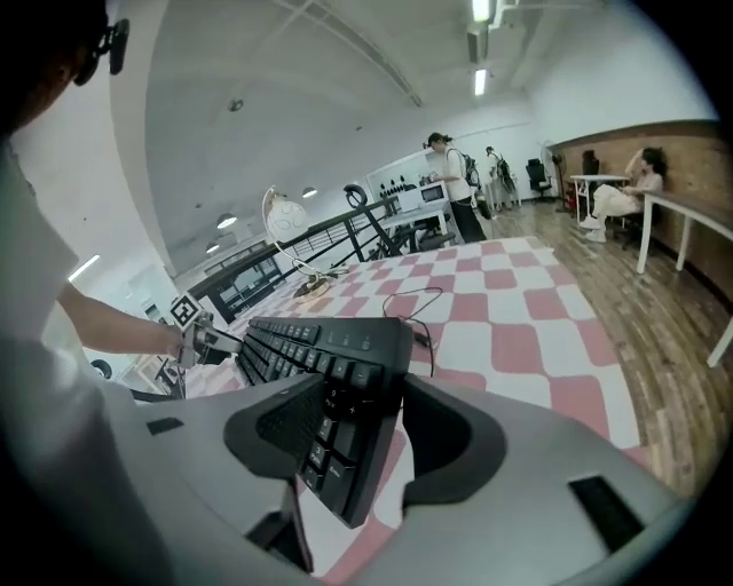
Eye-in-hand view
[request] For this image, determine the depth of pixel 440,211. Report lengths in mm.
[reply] 1608
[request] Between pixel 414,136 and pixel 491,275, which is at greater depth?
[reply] pixel 414,136
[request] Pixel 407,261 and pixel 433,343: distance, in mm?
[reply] 389
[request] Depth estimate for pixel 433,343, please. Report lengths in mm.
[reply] 250
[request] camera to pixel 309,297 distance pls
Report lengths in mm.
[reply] 605
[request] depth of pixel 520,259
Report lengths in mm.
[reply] 337
